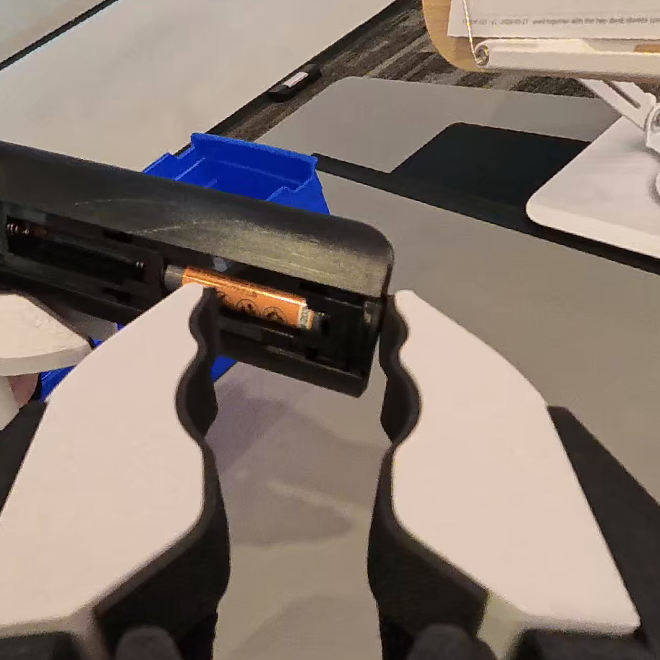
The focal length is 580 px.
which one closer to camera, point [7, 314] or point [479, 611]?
point [479, 611]
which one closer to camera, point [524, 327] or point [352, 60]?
point [524, 327]
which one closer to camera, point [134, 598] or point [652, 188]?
point [134, 598]
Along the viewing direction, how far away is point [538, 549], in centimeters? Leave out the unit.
7.1
